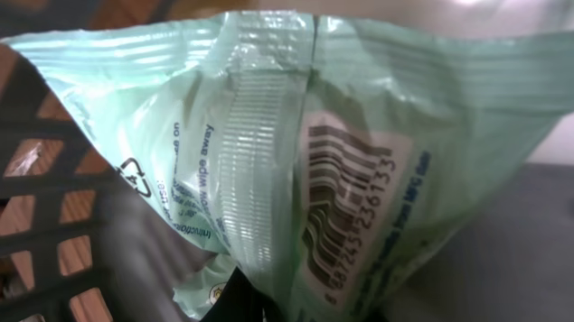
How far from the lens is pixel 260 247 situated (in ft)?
0.247

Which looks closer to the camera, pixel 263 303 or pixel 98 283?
pixel 263 303

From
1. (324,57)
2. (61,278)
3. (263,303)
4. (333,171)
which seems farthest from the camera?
(61,278)

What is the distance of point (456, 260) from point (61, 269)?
0.169 m

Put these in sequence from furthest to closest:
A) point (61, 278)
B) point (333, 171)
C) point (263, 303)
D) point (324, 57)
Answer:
point (61, 278) > point (324, 57) > point (333, 171) > point (263, 303)

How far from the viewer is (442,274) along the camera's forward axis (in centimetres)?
9.8

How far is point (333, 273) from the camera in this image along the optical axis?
0.076 meters

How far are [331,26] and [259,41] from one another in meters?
0.028

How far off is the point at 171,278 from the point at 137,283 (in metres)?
0.021

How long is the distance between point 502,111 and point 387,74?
0.040 metres

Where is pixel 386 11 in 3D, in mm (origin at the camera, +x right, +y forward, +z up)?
(42, 123, 63)

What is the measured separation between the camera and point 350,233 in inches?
3.12

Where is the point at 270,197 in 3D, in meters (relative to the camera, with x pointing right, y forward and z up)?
(-0.004, 0.078, -0.010)

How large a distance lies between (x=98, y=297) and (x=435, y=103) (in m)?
0.175

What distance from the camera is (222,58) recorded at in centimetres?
11.3

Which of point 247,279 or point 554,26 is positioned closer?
point 247,279

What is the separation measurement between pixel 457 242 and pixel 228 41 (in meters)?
0.110

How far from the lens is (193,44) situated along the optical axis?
0.366ft

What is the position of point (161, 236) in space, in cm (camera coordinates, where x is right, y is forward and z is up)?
(-6.3, 14.8, -3.8)

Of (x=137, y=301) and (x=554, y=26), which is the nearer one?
(x=554, y=26)

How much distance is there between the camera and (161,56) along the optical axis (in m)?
0.109

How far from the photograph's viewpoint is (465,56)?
101 millimetres

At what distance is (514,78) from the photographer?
0.319ft
